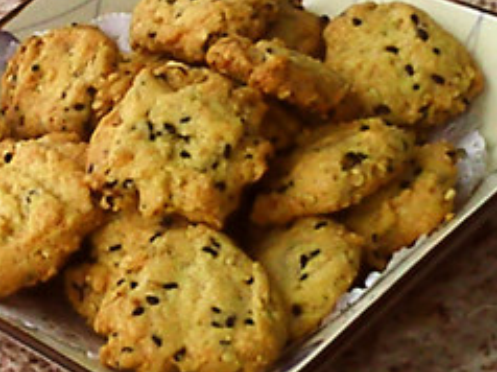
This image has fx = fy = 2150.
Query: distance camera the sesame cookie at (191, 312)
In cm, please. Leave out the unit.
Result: 54.3
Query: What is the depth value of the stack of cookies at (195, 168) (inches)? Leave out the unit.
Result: 21.8
